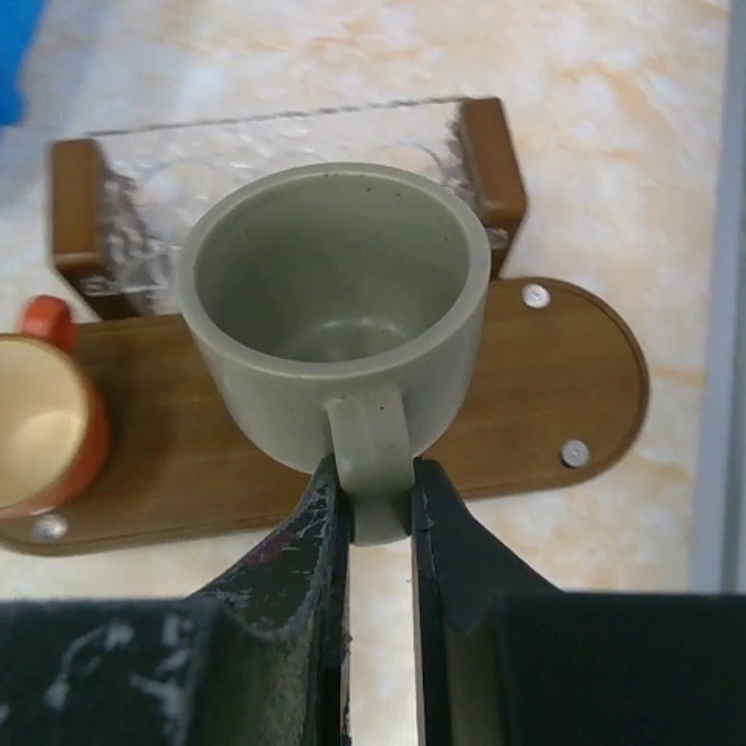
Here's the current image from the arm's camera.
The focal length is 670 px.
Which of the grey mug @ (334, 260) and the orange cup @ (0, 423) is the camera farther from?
The orange cup is further away.
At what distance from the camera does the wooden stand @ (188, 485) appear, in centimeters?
It's roughly 28.1 centimeters from the lens.
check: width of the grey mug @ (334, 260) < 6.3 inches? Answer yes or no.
yes
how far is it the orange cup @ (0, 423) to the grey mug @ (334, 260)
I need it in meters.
Straight line: 0.142 meters.
